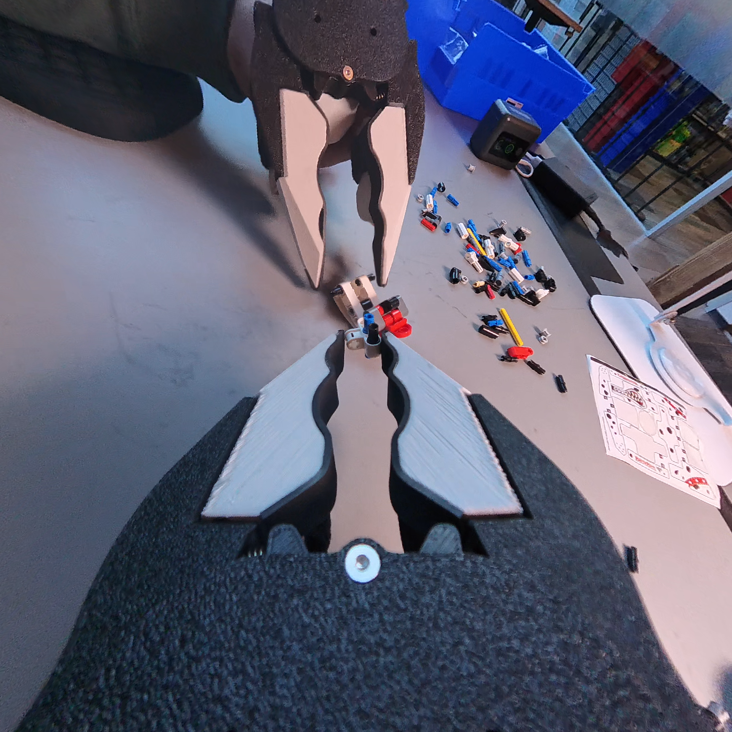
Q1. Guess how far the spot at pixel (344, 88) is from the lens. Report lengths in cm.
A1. 17.3 cm

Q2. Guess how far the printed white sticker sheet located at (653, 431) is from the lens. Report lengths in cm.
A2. 28.8 cm

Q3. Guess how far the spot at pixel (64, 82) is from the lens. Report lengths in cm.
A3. 19.0 cm

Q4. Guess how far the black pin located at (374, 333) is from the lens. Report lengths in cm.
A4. 14.5 cm

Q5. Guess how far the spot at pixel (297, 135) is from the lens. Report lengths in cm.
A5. 16.7 cm

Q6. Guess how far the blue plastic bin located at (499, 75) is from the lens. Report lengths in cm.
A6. 46.6 cm

